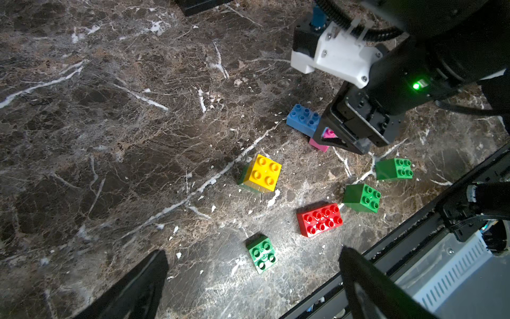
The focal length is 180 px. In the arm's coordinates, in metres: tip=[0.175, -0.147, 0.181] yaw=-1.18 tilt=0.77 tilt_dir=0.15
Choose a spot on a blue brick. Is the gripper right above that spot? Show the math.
Blue brick: at (303, 120)
Where the gripper would land: (223, 226)
Gap right in the picture ~ 0.119 m
Gap up in the picture ~ 0.151 m
Picture right, in the arm's axes = (cos(yaw), sin(yaw)) = (cos(-1.18), sin(-1.18)) = (0.381, -0.925)
Picture up, in the arm's axes = (-sin(yaw), cos(yaw)) = (0.925, 0.381)
Move = gap right * picture right + gap up * picture up = 0.119 * (0.381, -0.925) + 0.151 * (0.925, 0.381) = (0.185, -0.053) m
Goal = tip + move = (0.175, -0.147) + (0.185, -0.053) = (0.360, -0.200) m
Length of the move = sqrt(0.185**2 + (-0.053)**2) = 0.192 m
Lined up (within 0.02 m)? 0.192 >= 0.02, so no
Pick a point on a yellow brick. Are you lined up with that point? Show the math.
Yellow brick: at (263, 173)
Where the gripper would land: (223, 226)
Gap right in the picture ~ 0.035 m
Gap up in the picture ~ 0.058 m
Picture right, in the arm's axes = (cos(yaw), sin(yaw)) = (cos(-1.18), sin(-1.18)) = (0.381, -0.925)
Picture up, in the arm's axes = (-sin(yaw), cos(yaw)) = (0.925, 0.381)
Move = gap right * picture right + gap up * picture up = 0.035 * (0.381, -0.925) + 0.058 * (0.925, 0.381) = (0.067, -0.010) m
Goal = tip + move = (0.175, -0.147) + (0.067, -0.010) = (0.242, -0.157) m
Length of the move = sqrt(0.067**2 + (-0.010)**2) = 0.068 m
Lined up (within 0.02 m)? 0.068 >= 0.02, so no
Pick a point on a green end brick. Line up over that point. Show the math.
Green end brick: at (362, 197)
Where the gripper would land: (223, 226)
Gap right in the picture ~ 0.204 m
Gap up in the picture ~ 0.037 m
Picture right, in the arm's axes = (cos(yaw), sin(yaw)) = (cos(-1.18), sin(-1.18)) = (0.381, -0.925)
Picture up, in the arm's axes = (-sin(yaw), cos(yaw)) = (0.925, 0.381)
Move = gap right * picture right + gap up * picture up = 0.204 * (0.381, -0.925) + 0.037 * (0.925, 0.381) = (0.112, -0.175) m
Goal = tip + move = (0.175, -0.147) + (0.112, -0.175) = (0.287, -0.322) m
Length of the move = sqrt(0.112**2 + (-0.175)**2) = 0.208 m
Already lined up (within 0.02 m)? 0.208 >= 0.02, so no
